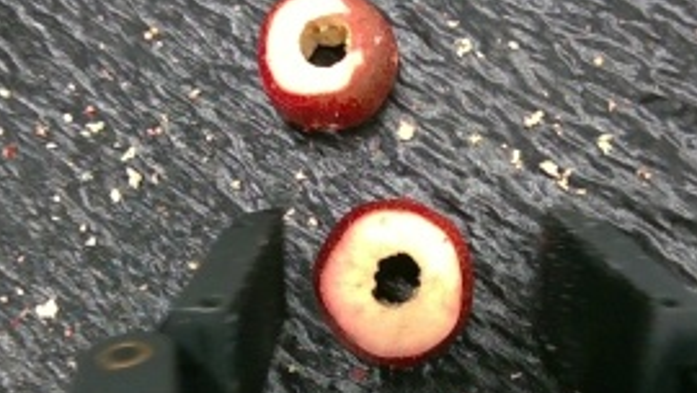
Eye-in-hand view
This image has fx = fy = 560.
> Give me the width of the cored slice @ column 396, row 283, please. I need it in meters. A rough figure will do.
0.03 meters
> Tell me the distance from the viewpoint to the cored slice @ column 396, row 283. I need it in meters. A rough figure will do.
0.10 meters
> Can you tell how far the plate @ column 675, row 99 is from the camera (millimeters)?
110 millimeters
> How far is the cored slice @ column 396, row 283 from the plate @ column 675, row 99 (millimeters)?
66 millimeters
